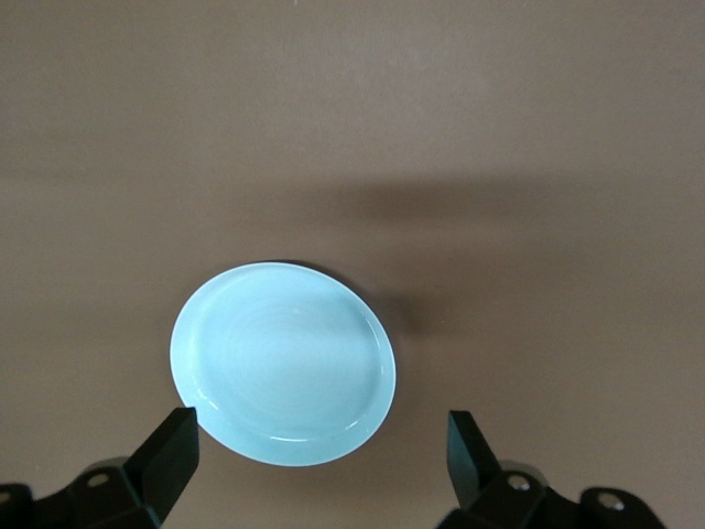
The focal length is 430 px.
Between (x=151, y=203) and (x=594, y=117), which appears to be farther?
(x=151, y=203)

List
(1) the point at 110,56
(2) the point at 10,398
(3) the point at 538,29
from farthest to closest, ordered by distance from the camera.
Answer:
(2) the point at 10,398
(1) the point at 110,56
(3) the point at 538,29

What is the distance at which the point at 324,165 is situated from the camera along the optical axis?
312 millimetres

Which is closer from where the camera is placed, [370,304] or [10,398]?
[370,304]

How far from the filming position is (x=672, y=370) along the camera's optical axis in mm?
327

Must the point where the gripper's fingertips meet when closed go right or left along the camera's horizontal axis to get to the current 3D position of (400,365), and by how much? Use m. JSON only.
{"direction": "right", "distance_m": 0.048}

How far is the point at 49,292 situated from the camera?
363 mm

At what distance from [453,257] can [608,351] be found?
14.3 centimetres

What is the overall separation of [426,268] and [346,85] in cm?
14.4

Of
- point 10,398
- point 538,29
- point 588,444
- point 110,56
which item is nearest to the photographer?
point 538,29

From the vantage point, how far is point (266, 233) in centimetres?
33.1

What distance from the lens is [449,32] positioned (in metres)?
0.279

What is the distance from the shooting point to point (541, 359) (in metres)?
0.335

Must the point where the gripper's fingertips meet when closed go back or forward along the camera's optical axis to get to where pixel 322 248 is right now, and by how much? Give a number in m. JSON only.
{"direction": "forward", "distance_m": 0.166}

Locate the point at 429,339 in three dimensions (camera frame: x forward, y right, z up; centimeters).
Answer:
(34.1, 5.9, -5.9)

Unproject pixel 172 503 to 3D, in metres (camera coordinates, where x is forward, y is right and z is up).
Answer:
(0.129, -0.056, -0.073)

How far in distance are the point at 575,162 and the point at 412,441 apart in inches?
10.14

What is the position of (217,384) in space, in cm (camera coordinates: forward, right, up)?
(36.6, -11.9, -10.1)

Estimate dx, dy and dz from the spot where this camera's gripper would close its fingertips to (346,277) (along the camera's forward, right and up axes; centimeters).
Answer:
(17.0, 0.4, 5.1)

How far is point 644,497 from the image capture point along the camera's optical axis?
359 mm

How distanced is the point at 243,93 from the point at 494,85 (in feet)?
0.570

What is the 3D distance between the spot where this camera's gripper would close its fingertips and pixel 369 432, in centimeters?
20.6

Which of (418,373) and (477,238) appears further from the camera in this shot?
(418,373)

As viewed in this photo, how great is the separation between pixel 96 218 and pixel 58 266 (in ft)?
0.190

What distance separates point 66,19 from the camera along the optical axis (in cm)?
30.1

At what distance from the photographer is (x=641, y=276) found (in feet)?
1.017

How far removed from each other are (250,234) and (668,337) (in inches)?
12.95
